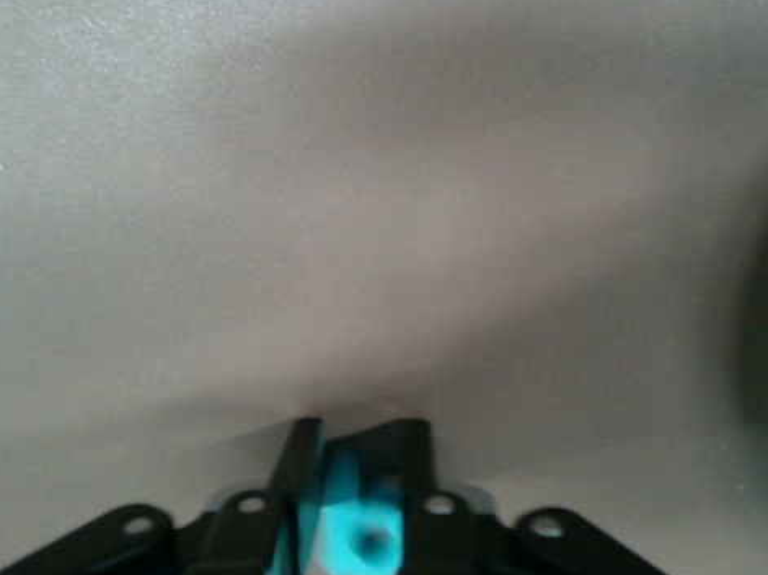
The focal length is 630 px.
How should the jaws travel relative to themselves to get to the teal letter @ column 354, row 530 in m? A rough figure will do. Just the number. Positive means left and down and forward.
(+0.00, +0.01, -0.02)
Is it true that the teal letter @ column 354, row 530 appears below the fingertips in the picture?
yes
